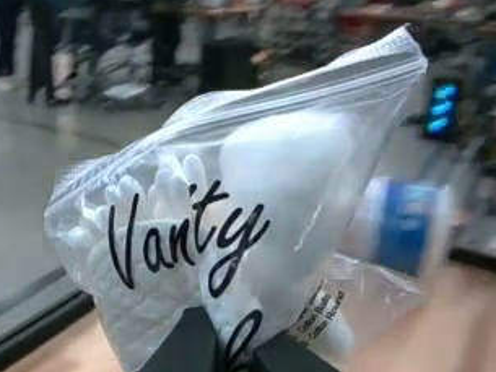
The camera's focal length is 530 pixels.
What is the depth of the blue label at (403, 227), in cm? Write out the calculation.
Real size: about 4.7 cm
Edges: (380, 222), (428, 233)
Apparent size = sqrt((428 - 380)^2 + (233 - 222)^2) = 49 px
Distance = focal length * real size / apparent size = 530 * 4.7 / 49 = 50.8 cm
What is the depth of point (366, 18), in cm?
533.1
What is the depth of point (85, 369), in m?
0.445
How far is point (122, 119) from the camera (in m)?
4.180
